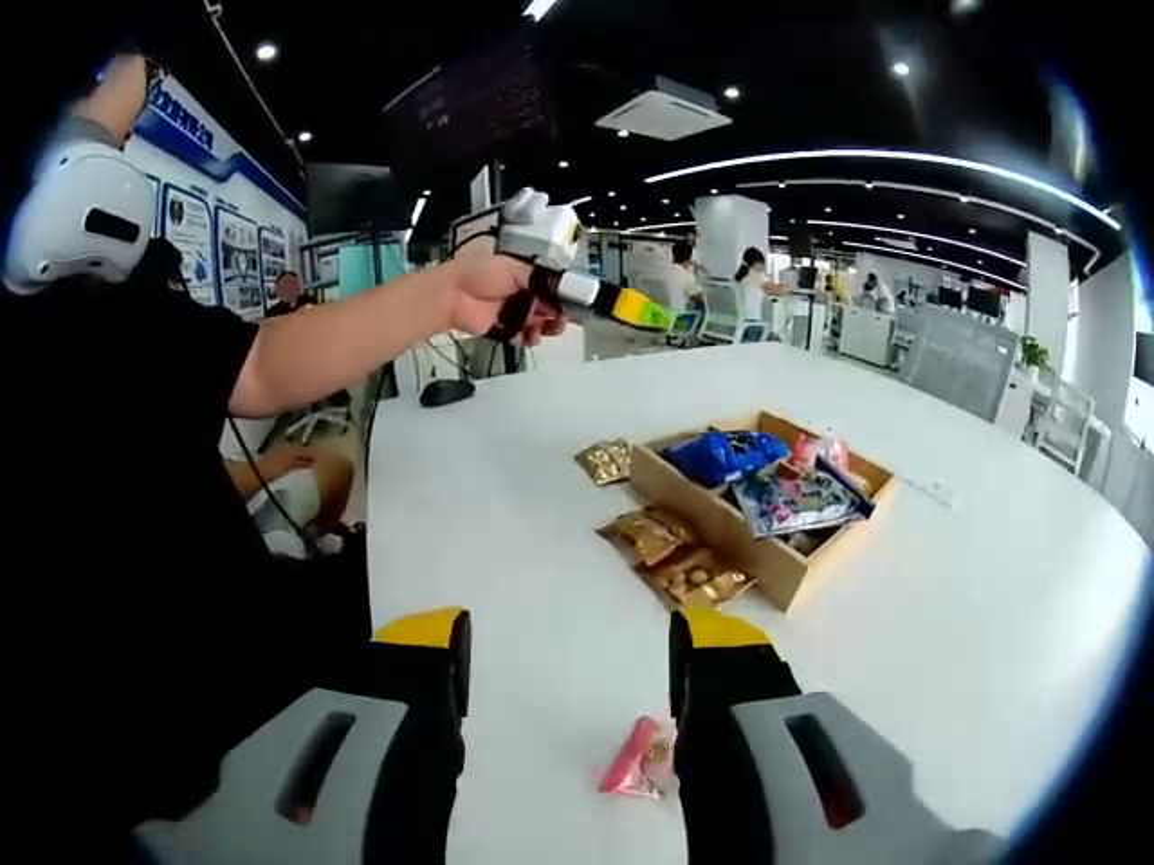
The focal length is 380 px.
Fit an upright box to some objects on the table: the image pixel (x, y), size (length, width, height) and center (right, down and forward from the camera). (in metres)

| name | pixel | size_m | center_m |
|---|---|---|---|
| gold snack packet | [641, 537] | [0.058, 0.036, 0.017] | [0.050, 0.084, 0.287] |

